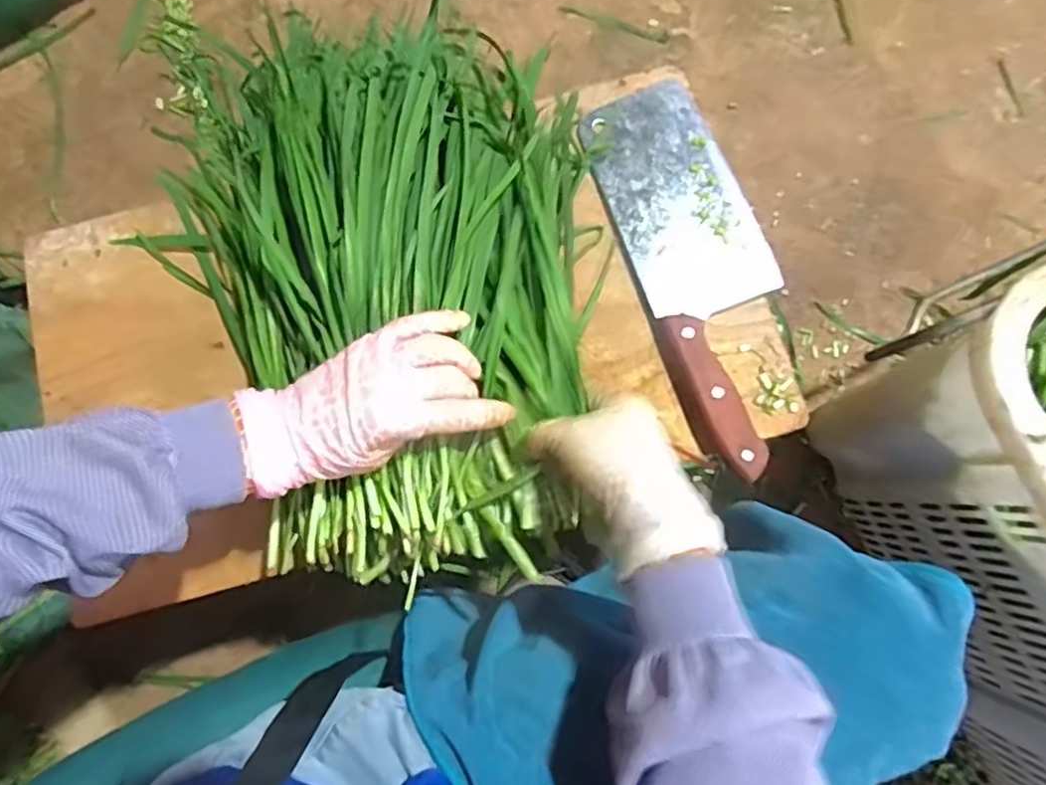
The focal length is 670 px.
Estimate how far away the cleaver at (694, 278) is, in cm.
48.9
